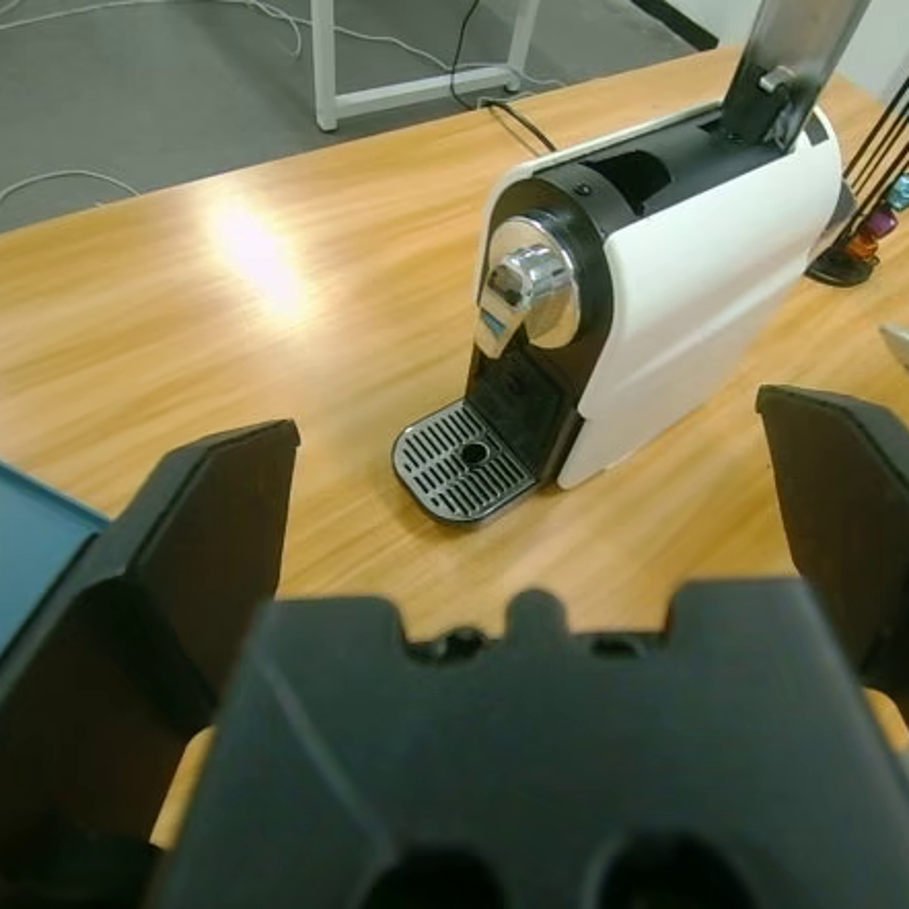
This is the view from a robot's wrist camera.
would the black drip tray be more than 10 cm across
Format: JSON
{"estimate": false}
